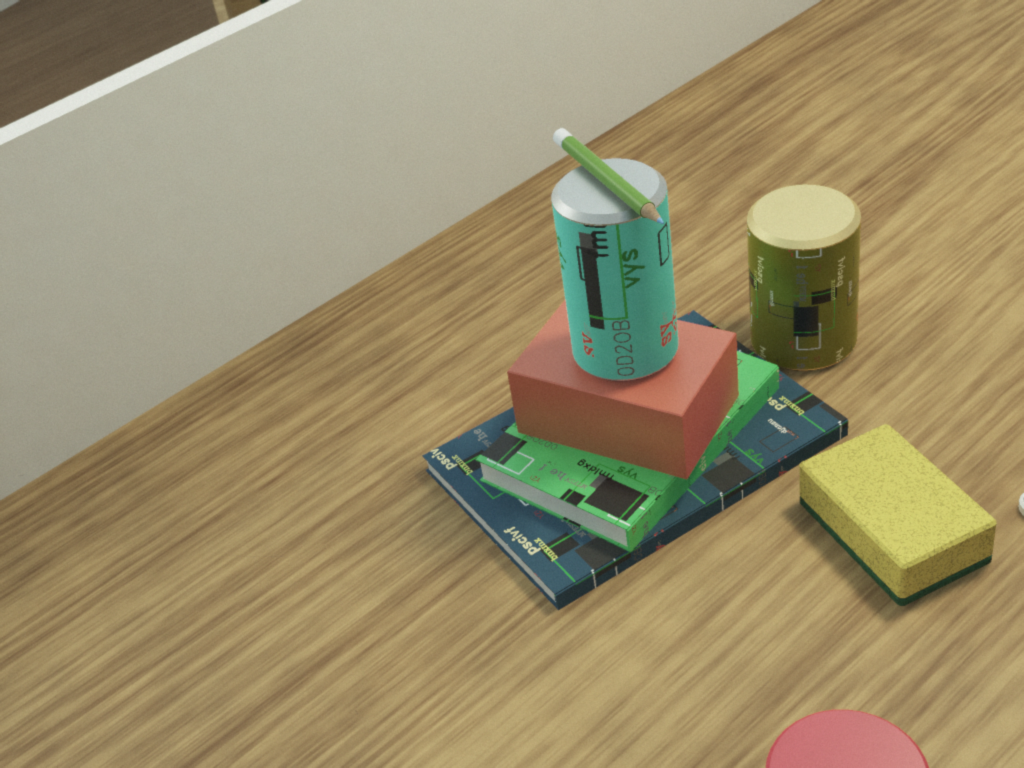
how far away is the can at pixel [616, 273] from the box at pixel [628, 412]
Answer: 9.4 cm
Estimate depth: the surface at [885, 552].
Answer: 78.0 cm
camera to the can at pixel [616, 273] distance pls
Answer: 78.4 cm
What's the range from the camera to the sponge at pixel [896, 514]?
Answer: 79.8 cm
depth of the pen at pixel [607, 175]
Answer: 77.6 cm
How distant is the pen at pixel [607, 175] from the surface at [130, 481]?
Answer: 41.6 cm
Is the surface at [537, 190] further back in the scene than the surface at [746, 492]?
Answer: yes
